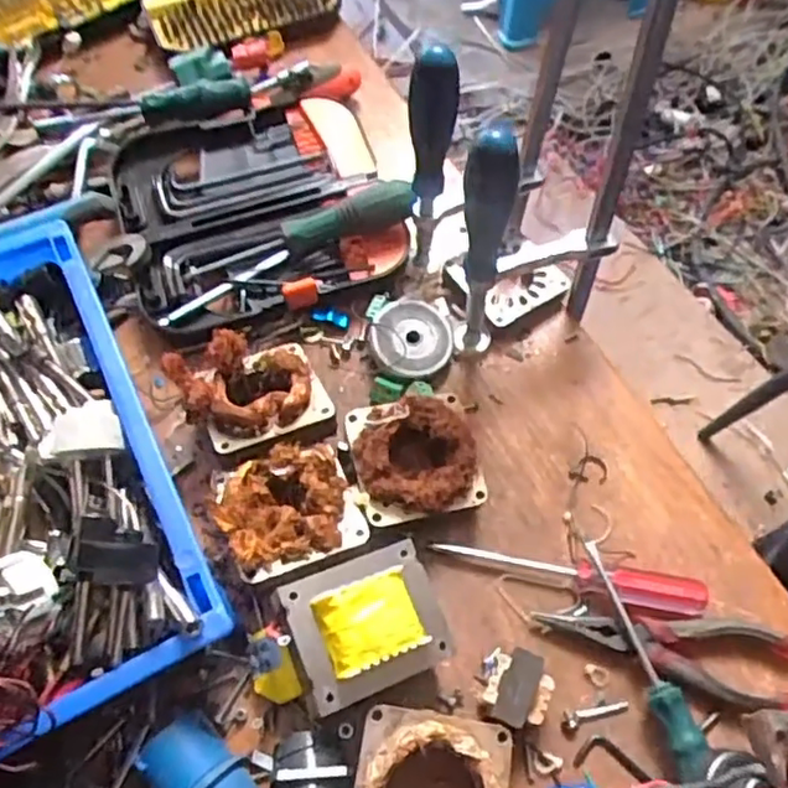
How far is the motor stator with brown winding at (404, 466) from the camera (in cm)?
49.6
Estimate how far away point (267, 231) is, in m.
0.596
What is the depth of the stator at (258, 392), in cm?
50.9
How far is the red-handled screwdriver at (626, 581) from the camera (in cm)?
47.2
